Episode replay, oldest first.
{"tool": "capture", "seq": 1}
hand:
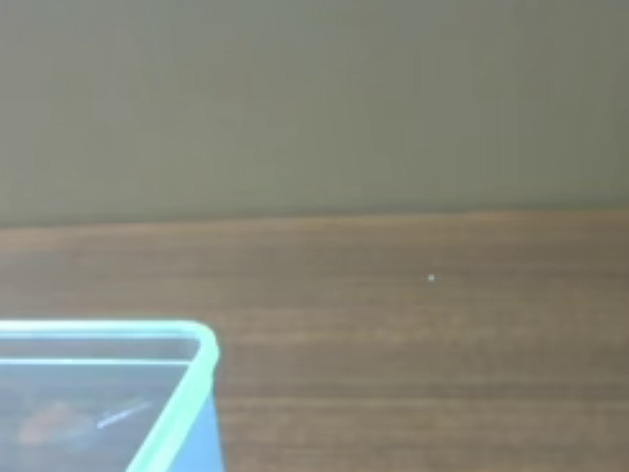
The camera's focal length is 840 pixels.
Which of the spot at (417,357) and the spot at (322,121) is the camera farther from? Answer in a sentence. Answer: The spot at (322,121) is the farther one.
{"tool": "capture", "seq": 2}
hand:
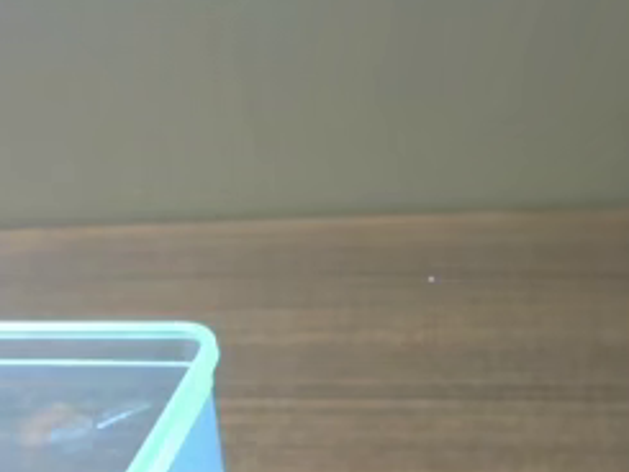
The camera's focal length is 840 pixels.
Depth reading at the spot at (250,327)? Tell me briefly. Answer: Approximately 0.522m.
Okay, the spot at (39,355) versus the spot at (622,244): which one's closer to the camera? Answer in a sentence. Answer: The spot at (39,355) is closer to the camera.
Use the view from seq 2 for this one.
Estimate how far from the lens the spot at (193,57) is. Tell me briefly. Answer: About 0.634m.
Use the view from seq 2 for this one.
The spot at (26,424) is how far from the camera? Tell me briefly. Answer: Approximately 0.362m.
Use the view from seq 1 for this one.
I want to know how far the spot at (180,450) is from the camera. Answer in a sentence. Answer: It's roughly 0.273m from the lens.
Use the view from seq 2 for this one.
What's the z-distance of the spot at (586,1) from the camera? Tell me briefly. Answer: Estimated at 0.552m.
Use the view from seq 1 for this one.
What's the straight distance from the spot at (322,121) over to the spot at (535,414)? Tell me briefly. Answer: Somewhere around 0.308m.
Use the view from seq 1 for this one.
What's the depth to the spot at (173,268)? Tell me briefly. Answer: Estimated at 0.613m.
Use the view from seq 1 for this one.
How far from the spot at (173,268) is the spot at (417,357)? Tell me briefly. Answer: Looks like 0.221m.
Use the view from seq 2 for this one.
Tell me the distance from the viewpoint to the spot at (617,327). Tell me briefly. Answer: 0.457m.
